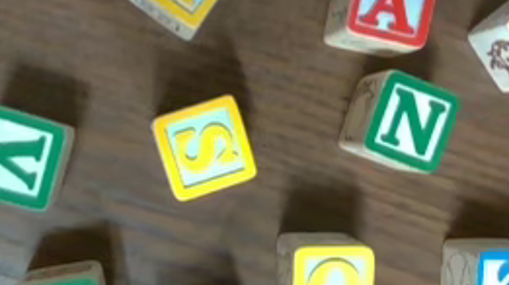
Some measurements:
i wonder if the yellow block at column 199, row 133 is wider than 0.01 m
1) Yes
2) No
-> 1)
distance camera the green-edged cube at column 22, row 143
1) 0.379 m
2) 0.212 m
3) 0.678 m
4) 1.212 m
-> 2)
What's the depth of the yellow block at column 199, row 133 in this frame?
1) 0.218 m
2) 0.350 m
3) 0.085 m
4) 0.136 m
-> 1)
